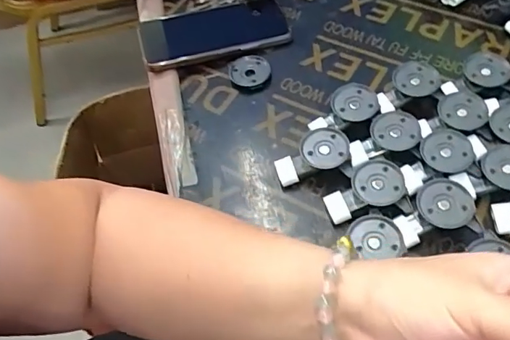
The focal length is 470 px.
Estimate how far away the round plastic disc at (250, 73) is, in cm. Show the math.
Edge pixels: (228, 73), (271, 73)
Physical span ≈ 4.6 cm
Span in pixels = 271 − 228 = 43 px
Depth = focal length × physical span ÷ span in pixels = 470 × 4.6 ÷ 43 = 50.3 cm
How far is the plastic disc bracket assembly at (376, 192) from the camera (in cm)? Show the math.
Edge pixels: (324, 204), (403, 174)
Physical span ≈ 7.2 cm
Span in pixels = √((403 − 324)² + (204 − 174)²) = 85 px
Depth = focal length × physical span ÷ span in pixels = 470 × 7.2 ÷ 85 = 39.8 cm
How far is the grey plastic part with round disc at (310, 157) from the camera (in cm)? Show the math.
Edge pixels: (275, 168), (348, 139)
Physical span ≈ 7.1 cm
Span in pixels = √((348 − 275)² + (168 − 139)²) = 79 px
Depth = focal length × physical span ÷ span in pixels = 470 × 7.1 ÷ 79 = 42.2 cm
